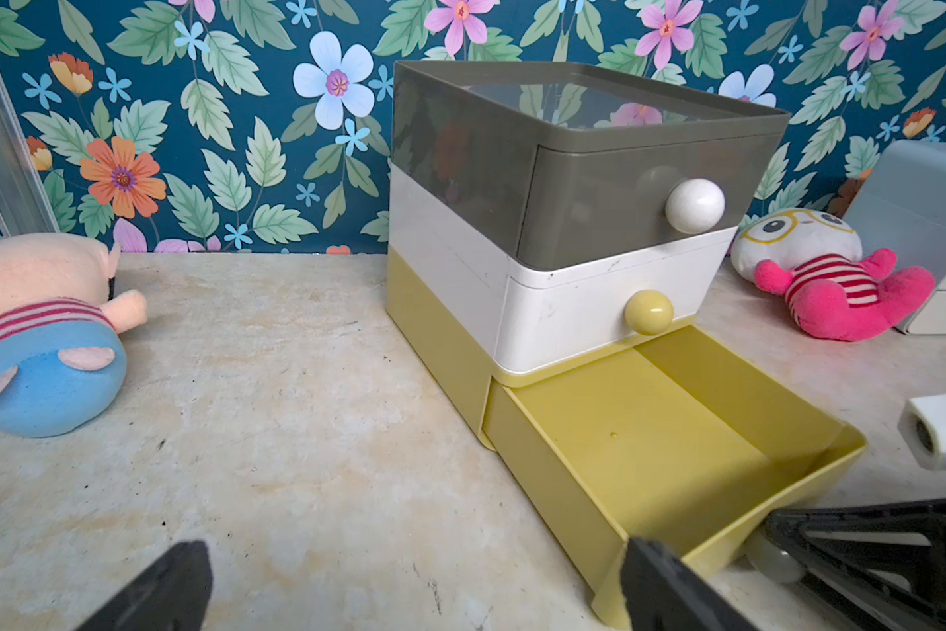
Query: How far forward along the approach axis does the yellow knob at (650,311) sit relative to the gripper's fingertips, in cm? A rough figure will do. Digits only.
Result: 19
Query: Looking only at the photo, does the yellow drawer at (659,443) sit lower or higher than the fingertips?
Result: higher
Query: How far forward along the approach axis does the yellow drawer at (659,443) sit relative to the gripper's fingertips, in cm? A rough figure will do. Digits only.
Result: 20
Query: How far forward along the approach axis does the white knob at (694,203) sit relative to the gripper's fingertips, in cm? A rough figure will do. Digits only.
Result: 18
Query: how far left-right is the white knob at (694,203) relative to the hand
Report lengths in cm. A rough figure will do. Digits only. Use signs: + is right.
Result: 15
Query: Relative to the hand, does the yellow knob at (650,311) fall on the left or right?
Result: right
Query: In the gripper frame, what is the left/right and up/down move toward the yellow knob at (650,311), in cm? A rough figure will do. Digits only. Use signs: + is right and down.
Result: [15, 4]
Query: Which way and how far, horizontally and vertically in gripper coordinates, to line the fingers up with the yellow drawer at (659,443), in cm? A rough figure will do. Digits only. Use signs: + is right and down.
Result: [18, 15]
